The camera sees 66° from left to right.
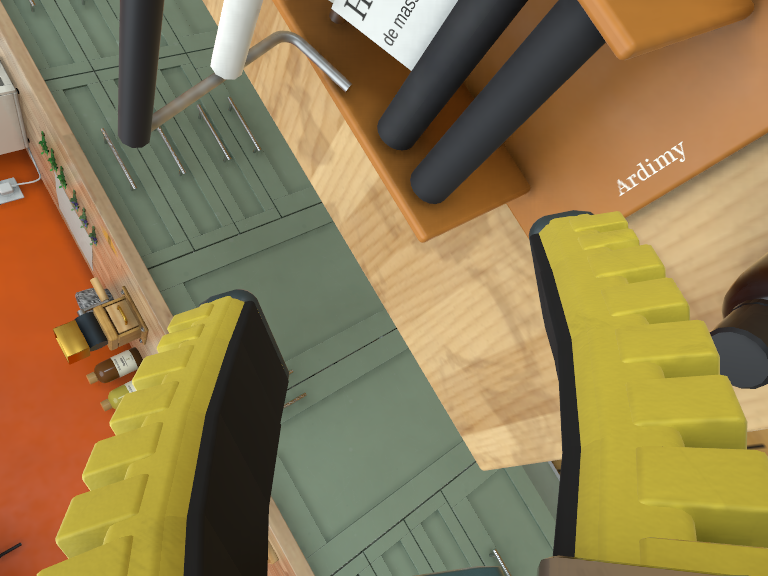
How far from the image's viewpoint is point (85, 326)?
163.2cm

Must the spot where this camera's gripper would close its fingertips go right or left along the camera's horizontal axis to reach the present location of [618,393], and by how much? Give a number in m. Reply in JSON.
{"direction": "right", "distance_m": 0.027}

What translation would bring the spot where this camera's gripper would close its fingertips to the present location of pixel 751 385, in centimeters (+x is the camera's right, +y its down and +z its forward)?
(12.2, 2.7, 6.1)

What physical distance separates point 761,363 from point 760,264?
0.155ft

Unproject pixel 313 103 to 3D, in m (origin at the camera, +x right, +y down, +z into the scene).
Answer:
(-0.065, -0.171, 0.545)

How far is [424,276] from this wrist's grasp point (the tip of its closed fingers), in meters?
0.378

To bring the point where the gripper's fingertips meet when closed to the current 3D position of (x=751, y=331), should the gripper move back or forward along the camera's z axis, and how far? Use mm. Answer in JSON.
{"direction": "forward", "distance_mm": 55}

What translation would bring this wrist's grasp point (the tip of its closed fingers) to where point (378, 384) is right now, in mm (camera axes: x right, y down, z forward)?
(-20, 281, 1604)

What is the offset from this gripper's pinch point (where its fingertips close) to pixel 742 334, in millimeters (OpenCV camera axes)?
(116, 9, 56)

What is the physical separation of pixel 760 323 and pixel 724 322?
0.035ft

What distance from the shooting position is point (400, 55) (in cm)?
29.6

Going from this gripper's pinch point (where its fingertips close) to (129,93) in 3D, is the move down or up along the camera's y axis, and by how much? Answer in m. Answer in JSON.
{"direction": "up", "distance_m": 0.083}

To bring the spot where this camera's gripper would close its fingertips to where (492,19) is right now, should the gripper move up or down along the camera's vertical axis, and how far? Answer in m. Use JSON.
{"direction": "up", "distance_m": 0.118}

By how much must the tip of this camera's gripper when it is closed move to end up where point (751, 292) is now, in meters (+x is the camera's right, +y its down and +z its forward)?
(0.131, -0.005, 0.075)

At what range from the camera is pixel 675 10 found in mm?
211

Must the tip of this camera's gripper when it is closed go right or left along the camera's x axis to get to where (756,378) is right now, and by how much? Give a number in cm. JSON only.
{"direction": "right", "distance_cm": 12.2}

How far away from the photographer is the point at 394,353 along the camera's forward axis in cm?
179.3

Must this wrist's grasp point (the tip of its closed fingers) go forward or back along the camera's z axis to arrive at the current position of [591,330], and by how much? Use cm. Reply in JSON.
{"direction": "back", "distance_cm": 4.9}

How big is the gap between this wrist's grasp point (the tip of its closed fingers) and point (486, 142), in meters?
0.159
